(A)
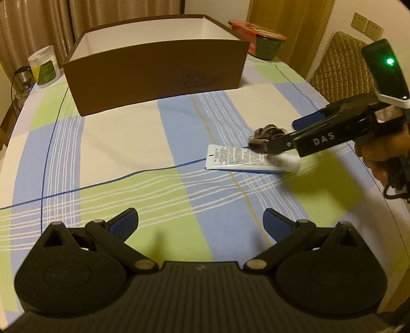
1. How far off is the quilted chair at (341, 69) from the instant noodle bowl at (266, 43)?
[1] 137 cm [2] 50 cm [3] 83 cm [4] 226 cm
2
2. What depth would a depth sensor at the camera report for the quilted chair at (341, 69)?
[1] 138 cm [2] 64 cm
2
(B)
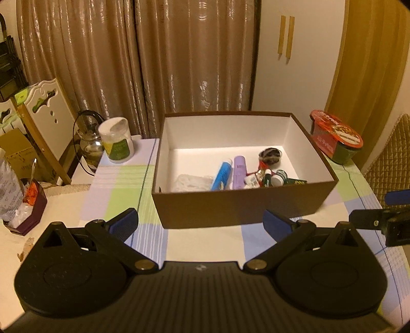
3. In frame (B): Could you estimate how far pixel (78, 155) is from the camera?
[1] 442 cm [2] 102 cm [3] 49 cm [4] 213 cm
2
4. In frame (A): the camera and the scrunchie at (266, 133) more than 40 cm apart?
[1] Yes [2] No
2
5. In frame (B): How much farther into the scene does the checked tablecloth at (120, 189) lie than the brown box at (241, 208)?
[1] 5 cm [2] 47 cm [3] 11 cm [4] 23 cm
3
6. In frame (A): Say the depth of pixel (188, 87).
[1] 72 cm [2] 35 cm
2
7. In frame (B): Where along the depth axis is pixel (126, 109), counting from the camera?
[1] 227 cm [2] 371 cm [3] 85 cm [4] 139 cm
4
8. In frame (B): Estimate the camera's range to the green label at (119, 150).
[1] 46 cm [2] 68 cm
1
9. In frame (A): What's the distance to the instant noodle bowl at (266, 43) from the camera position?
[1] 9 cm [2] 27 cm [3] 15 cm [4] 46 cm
4
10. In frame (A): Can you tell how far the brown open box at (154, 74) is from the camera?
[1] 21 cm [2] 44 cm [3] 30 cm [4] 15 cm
3
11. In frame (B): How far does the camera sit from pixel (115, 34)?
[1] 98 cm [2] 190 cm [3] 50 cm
1
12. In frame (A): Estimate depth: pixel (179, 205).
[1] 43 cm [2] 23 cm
2
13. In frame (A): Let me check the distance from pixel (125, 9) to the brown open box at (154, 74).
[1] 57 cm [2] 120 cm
2
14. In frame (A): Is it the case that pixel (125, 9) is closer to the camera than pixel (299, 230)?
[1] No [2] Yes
1
